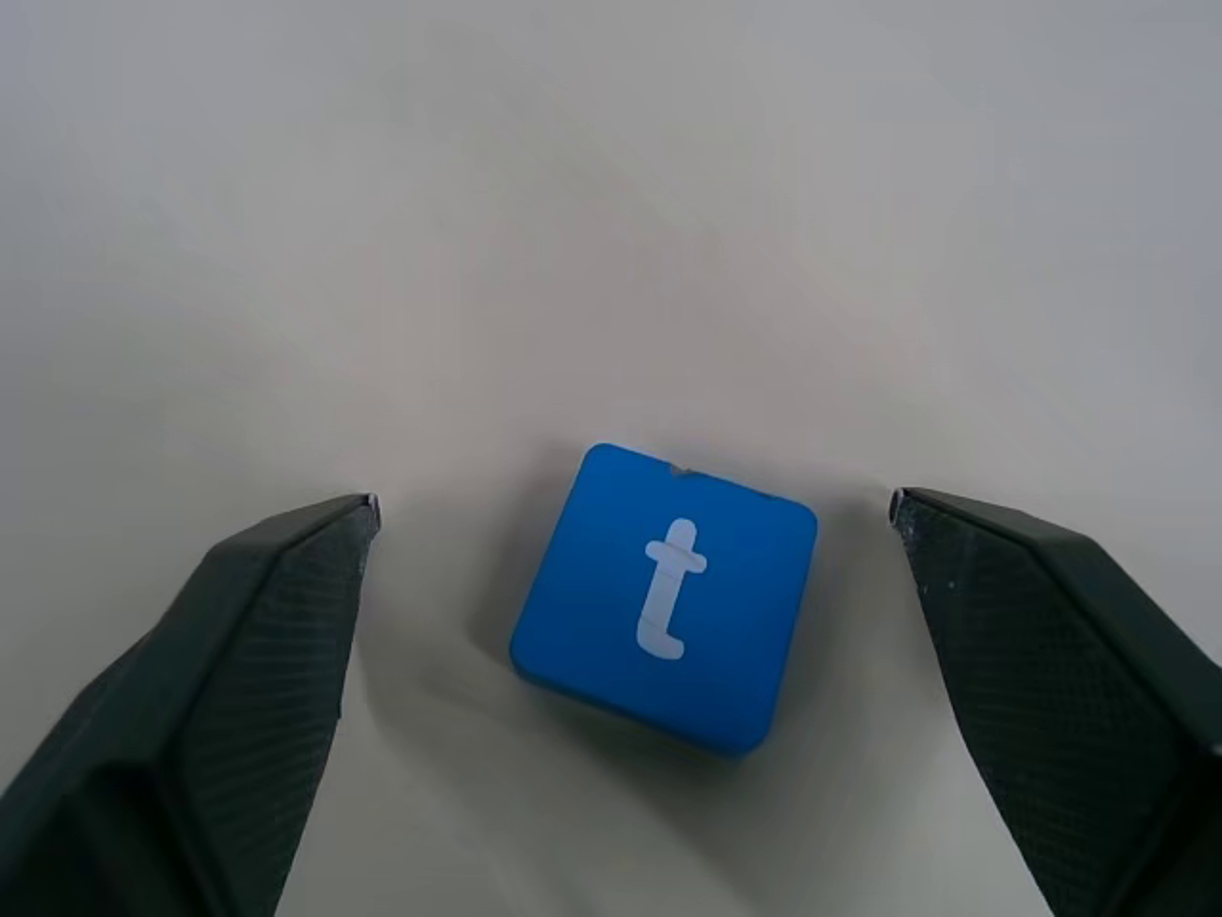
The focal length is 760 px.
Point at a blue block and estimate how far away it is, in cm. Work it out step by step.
Position in the image: (659, 616)
Endpoints: (547, 557), (788, 638)
Span in pixels = sqrt((788 - 547)^2 + (638 - 557)^2) = 254 px
True span ≈ 3.0 cm
Distance from the camera = focal length * true span / span in pixels = 760 * 3.0 / 254 = 9.0 cm
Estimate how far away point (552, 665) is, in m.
0.087
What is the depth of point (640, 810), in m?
0.093
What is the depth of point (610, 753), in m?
0.097
